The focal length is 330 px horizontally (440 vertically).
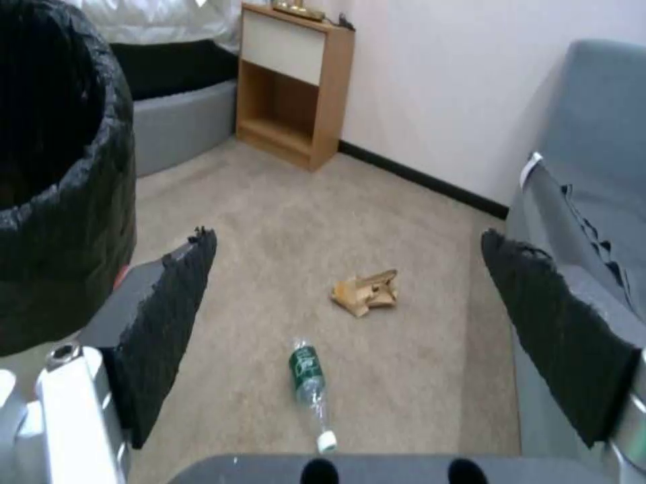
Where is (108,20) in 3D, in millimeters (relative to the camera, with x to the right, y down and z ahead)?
(-588, -459, 891)

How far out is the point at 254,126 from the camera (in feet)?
4.966

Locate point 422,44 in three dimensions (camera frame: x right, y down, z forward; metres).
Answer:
(0.424, -0.645, 1.404)

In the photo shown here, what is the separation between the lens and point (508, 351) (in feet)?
2.798

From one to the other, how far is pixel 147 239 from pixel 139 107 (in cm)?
37.9

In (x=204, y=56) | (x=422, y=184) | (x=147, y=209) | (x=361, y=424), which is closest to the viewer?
(x=361, y=424)

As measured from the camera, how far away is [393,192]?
1.452 meters

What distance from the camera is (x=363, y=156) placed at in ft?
5.394

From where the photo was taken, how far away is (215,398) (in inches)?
23.57

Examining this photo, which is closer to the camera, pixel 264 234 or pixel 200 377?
pixel 200 377

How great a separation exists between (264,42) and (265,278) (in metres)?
0.835

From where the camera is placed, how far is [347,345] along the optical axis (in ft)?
2.480

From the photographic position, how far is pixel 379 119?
61.81 inches

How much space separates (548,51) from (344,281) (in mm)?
1060

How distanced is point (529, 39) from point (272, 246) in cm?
114.6

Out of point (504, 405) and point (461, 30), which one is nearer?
point (504, 405)

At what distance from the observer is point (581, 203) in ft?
2.416

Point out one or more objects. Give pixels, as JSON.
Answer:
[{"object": "small clear bottle", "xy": [310, 382]}]
